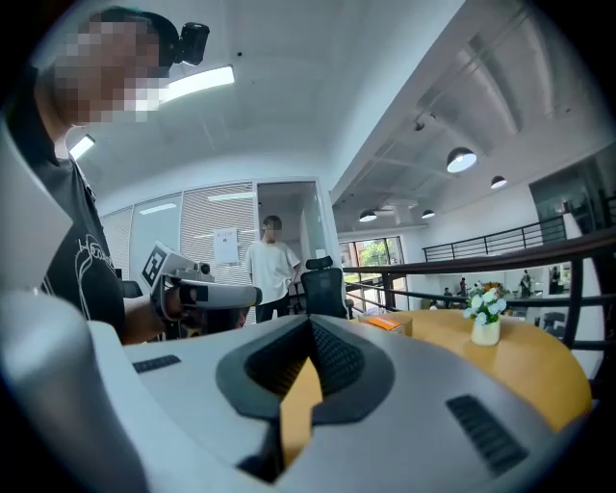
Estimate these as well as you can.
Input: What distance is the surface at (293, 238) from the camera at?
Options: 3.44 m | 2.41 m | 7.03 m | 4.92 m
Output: 3.44 m
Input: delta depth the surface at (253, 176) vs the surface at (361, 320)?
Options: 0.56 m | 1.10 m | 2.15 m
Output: 1.10 m
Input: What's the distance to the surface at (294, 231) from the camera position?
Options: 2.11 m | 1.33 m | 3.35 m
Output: 3.35 m
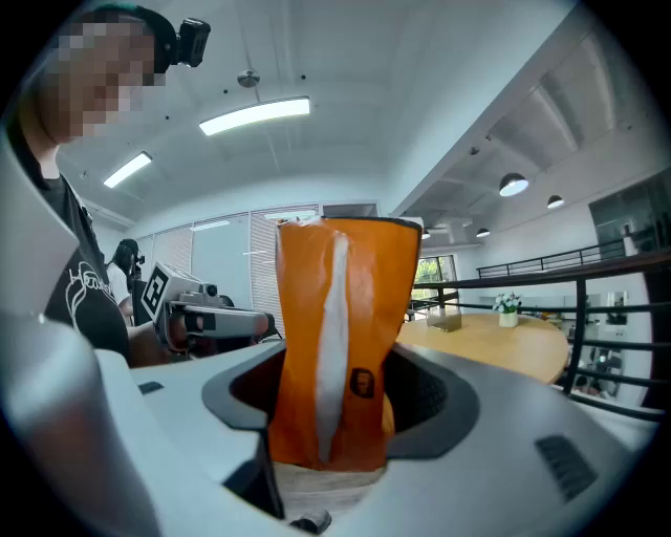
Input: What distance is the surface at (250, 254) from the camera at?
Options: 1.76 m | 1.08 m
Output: 1.76 m
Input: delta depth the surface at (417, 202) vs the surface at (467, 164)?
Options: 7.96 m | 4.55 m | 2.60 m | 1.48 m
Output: 1.48 m
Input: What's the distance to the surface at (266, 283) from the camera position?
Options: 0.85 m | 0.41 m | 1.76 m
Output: 1.76 m
